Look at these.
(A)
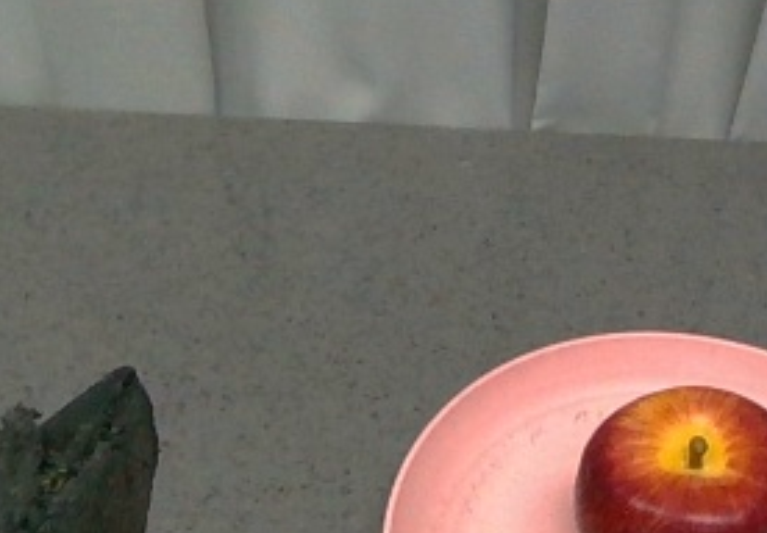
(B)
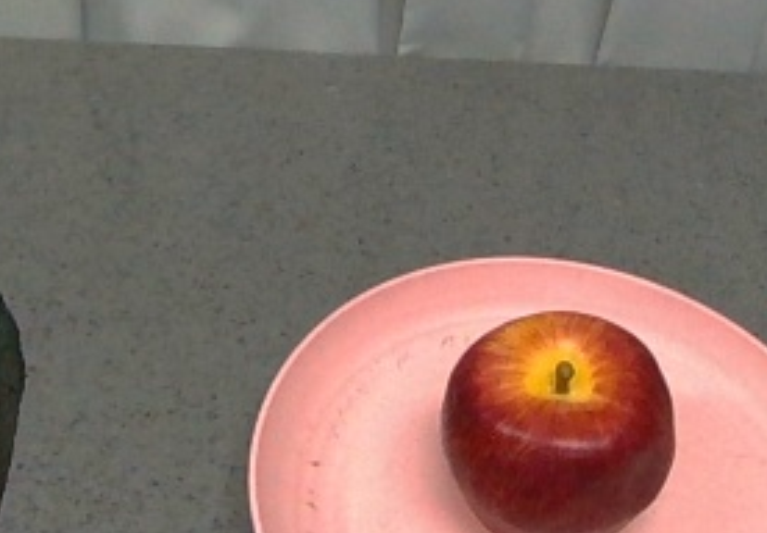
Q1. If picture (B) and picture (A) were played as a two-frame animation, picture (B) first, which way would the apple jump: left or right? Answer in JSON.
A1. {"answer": "right"}

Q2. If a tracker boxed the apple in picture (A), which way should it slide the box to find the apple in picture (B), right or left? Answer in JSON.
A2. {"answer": "left"}

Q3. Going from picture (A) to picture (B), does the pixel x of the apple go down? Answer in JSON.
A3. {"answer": "yes"}

